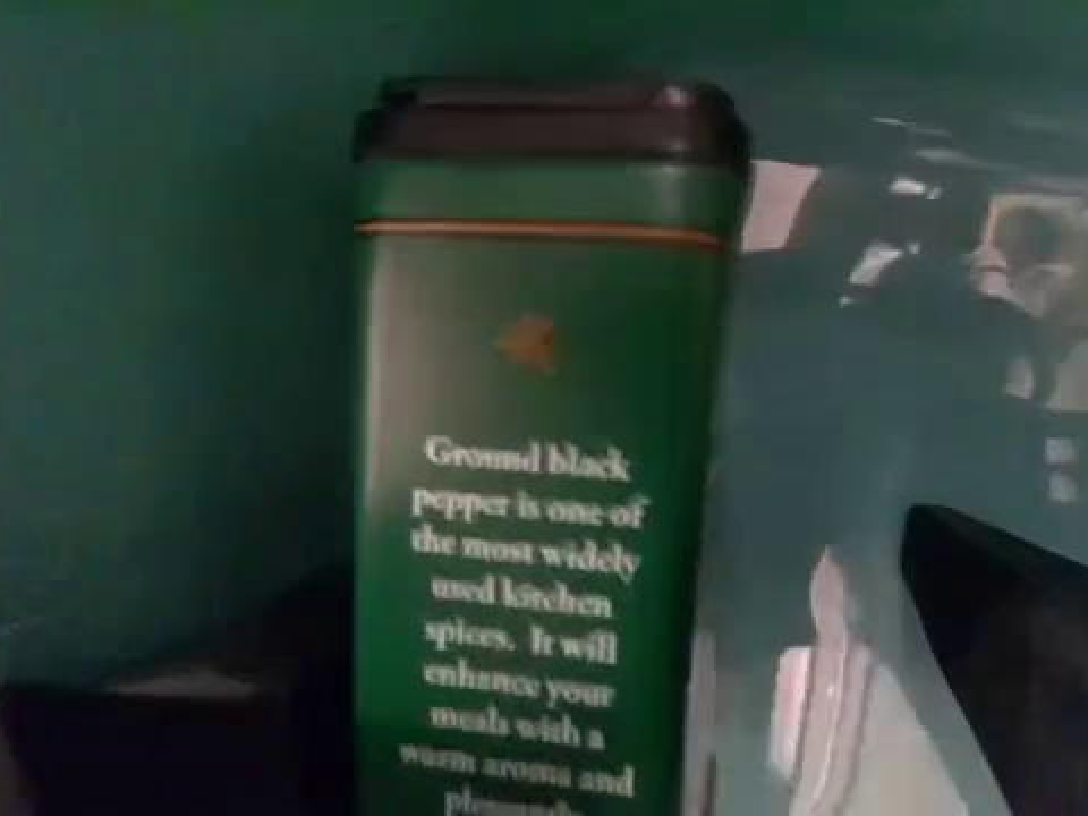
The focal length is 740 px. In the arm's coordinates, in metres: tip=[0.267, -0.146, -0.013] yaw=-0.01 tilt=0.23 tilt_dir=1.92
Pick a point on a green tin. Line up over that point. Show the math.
Green tin: at (547, 454)
Spot straight below the gripper: (699, 543)
Offset right in the image ≈ -0.013 m
Offset up in the image ≈ 0.023 m
Image right, in the arm's axes = (cos(yaw), sin(yaw)) = (cos(-0.01), sin(-0.01)) = (1.000, -0.010)
Image up, in the arm's axes = (-sin(yaw), cos(yaw)) = (0.010, 1.000)
Move = offset right × image right + offset up × image up = -0.013 × (1.000, -0.010) + 0.023 × (0.010, 1.000) = (-0.013, 0.023) m
Goal = tip + move = (0.267, -0.146) + (-0.013, 0.023) = (0.254, -0.123) m
Length of the move = √((-0.013)² + 0.023²) = 0.026 m
Lined up already (within 0.02 m)? 0.026 ≥ 0.02, so no
